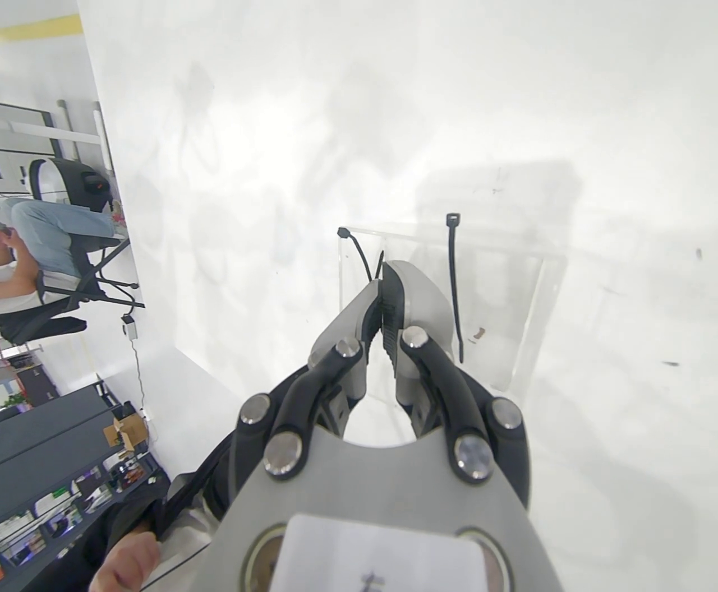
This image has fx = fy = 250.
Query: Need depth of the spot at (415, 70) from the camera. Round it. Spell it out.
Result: Twelve centimetres.
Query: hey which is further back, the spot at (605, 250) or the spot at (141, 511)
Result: The spot at (141, 511).
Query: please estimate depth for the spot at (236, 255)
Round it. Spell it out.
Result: Twenty-four centimetres.
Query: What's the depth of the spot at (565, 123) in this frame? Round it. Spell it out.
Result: Ten centimetres.
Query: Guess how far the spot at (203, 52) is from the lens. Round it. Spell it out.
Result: Nineteen centimetres.
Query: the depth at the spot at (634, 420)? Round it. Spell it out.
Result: Eleven centimetres.
